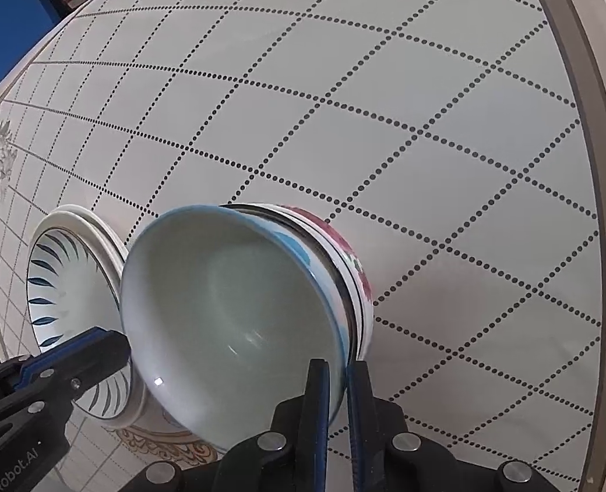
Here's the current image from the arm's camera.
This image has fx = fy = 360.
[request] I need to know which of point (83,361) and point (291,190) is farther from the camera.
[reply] point (291,190)
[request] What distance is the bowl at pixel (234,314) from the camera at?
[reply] 17.6 centimeters
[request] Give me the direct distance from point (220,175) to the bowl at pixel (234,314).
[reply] 10.9 centimeters
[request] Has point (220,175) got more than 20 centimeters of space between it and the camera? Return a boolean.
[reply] true
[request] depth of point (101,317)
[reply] 28.2 centimeters
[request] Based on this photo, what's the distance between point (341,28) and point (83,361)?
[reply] 23.6 centimeters
